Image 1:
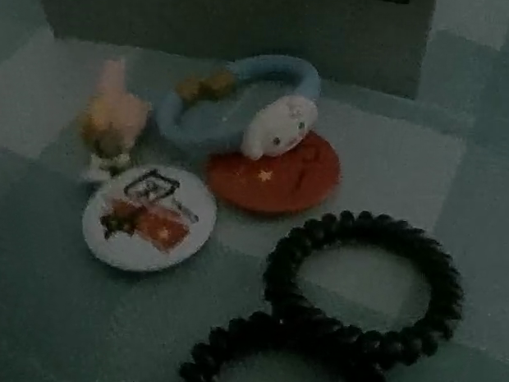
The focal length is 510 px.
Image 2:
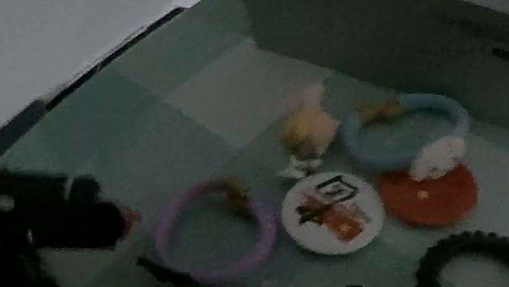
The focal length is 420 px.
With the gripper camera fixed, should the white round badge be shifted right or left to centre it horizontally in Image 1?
right

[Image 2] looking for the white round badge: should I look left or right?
right

